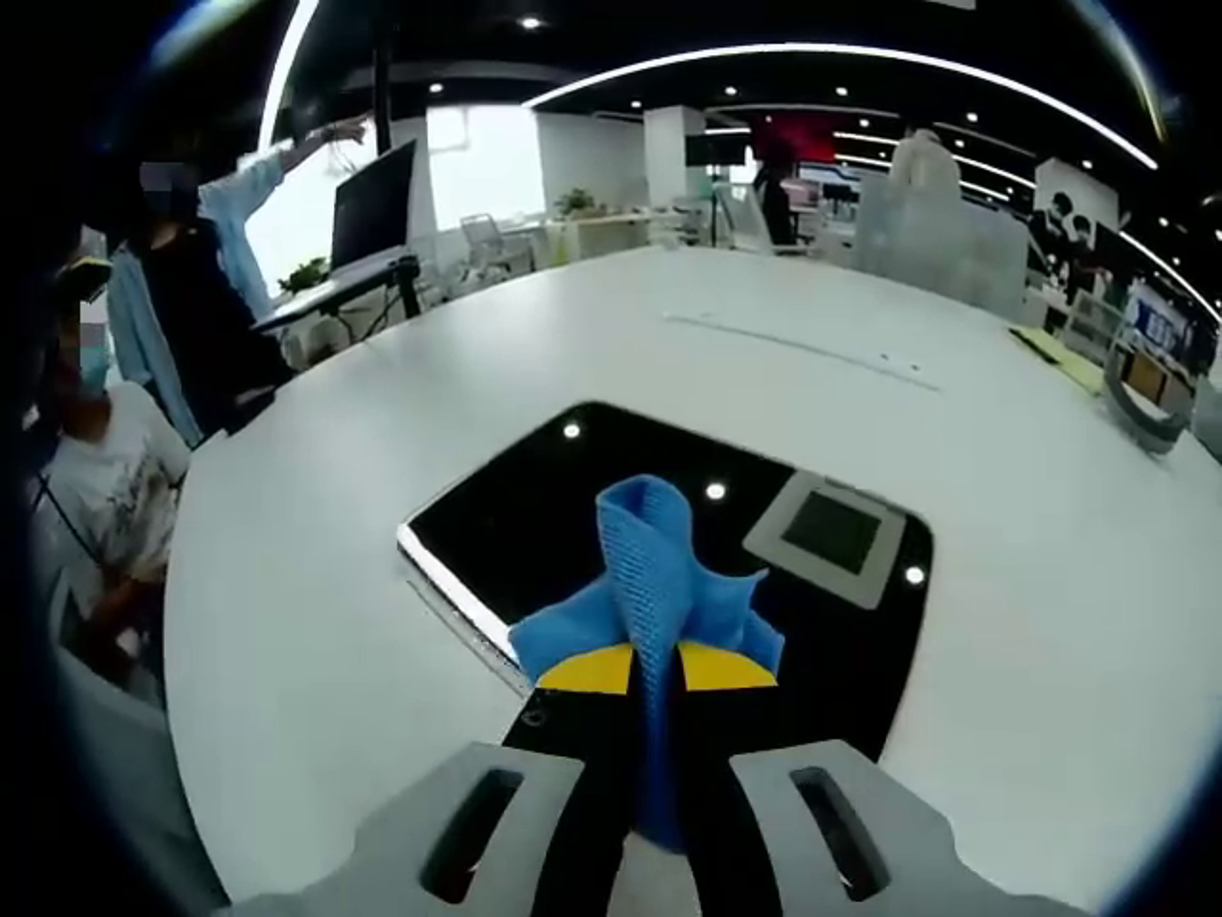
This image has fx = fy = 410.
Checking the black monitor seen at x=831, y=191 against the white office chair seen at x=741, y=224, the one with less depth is the white office chair.
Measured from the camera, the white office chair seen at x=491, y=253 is 344.8 cm away.
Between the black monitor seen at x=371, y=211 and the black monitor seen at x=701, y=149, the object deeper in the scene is the black monitor seen at x=701, y=149.
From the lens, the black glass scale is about 14.3 cm away.
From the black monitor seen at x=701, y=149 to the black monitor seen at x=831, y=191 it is 363.5 cm.
